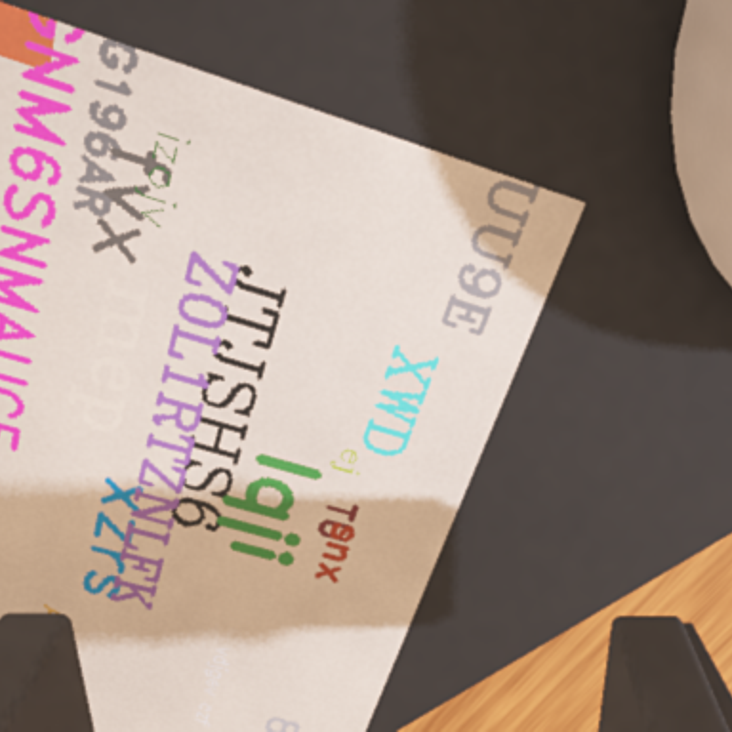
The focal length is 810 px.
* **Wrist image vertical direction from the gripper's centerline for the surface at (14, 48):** up
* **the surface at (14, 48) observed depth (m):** 0.10
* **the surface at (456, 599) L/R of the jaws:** right
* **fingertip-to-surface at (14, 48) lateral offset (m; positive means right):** -0.04
